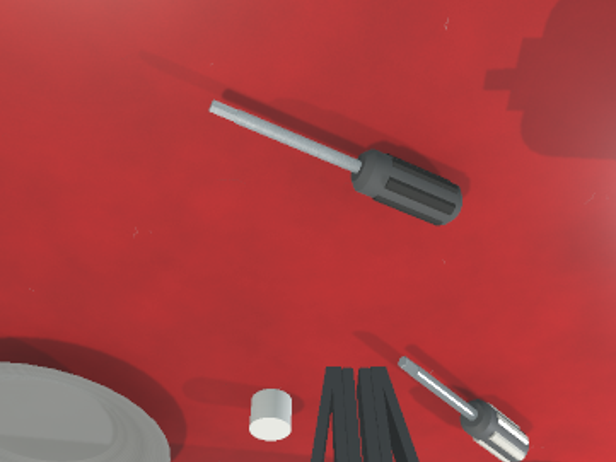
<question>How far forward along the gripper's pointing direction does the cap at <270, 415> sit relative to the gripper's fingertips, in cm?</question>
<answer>approximately 11.6 cm</answer>
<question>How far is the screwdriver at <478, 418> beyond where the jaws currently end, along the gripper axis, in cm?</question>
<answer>approximately 11.7 cm</answer>
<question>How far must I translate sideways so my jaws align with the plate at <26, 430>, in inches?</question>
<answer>left 7.0 in</answer>
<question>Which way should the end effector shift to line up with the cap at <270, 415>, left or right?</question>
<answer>left</answer>
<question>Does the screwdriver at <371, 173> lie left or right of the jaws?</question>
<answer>right</answer>
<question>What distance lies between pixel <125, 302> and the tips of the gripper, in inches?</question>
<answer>approximately 8.1 in</answer>
